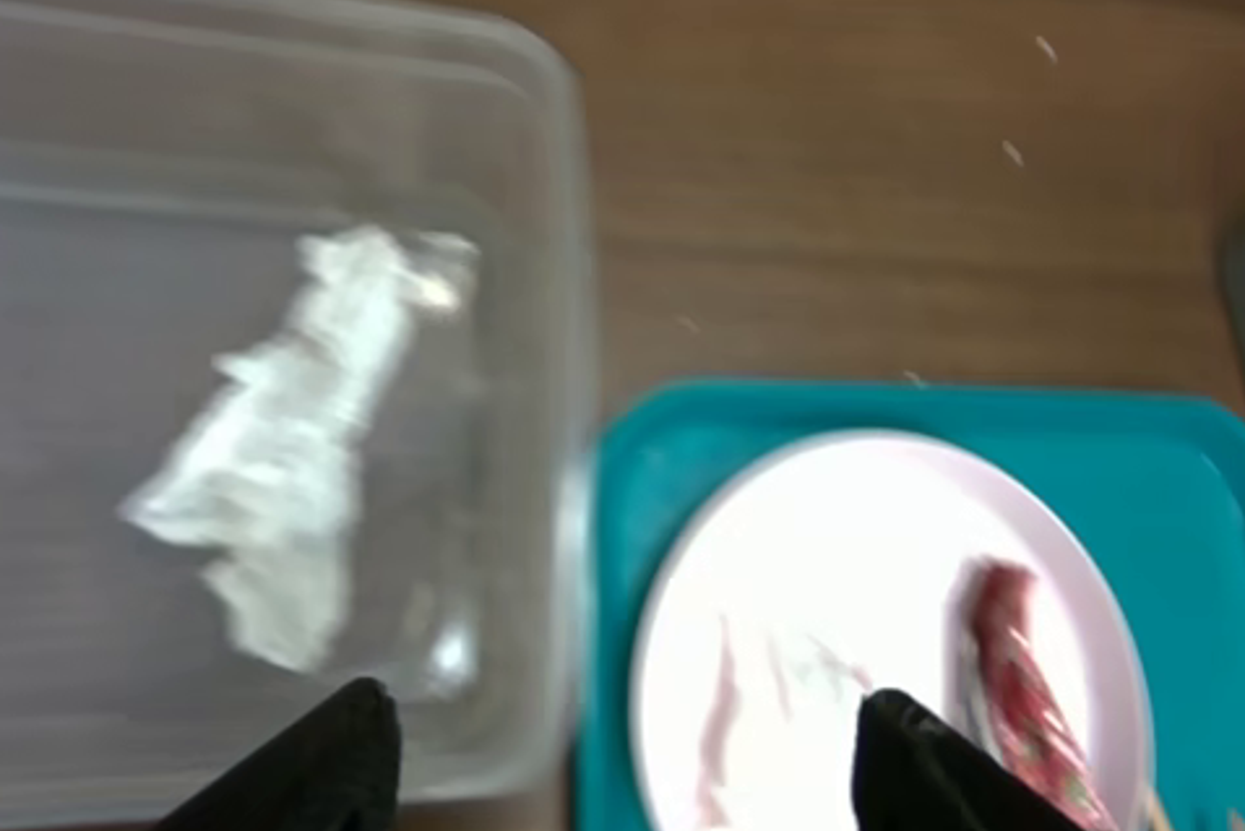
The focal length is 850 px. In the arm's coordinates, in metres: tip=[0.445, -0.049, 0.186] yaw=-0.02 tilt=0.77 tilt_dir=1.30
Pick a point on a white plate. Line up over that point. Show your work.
White plate: at (826, 550)
Where the gripper would land: (525, 700)
Error right in the picture ≈ 0.118 m
Error up in the picture ≈ 0.049 m
Picture right, in the arm's axes = (cos(yaw), sin(yaw)) = (cos(-0.02), sin(-0.02)) = (1.000, -0.020)
Picture up, in the arm's axes = (-sin(yaw), cos(yaw)) = (0.020, 1.000)
Move = error right × picture right + error up × picture up = 0.118 × (1.000, -0.020) + 0.049 × (0.020, 1.000) = (0.119, 0.047) m
Goal = tip + move = (0.445, -0.049) + (0.119, 0.047) = (0.564, -0.002) m
Distance to move = √(0.119² + 0.047²) = 0.128 m
Lined up already (within 0.02 m)? 0.128 ≥ 0.02, so no
